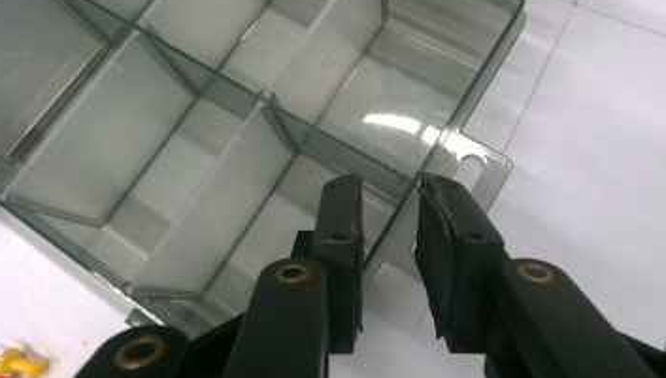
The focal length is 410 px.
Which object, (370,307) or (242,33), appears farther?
(242,33)

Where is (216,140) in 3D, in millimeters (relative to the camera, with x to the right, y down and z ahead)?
(-45, -18, 161)

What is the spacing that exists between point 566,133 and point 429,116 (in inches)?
1.97

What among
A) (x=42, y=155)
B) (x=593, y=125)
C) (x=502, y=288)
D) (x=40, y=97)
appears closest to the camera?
(x=502, y=288)

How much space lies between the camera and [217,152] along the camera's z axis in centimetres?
15.9

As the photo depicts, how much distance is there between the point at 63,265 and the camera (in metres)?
0.157

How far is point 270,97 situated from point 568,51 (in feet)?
0.383

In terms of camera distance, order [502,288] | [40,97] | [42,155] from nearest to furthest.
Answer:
[502,288], [42,155], [40,97]

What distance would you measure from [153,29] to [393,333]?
0.125 meters

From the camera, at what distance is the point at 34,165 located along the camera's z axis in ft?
0.394

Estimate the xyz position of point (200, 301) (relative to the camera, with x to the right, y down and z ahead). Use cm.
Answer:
(-4.5, 3.9, 14.2)

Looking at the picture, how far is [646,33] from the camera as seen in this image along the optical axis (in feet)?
0.494

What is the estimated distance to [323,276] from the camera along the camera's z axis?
69 millimetres

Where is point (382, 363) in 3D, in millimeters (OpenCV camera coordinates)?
(16, 57, 132)

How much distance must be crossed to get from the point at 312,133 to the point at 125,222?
8.3 cm

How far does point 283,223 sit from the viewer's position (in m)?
0.148

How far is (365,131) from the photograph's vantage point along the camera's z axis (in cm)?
15.3

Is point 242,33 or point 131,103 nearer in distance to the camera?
point 131,103

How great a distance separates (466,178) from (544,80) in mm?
50

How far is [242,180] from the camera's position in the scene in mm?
128

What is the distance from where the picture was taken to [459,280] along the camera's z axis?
2.89 inches

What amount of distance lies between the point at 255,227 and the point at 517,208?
3.66 inches

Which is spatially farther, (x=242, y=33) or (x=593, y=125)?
(x=242, y=33)
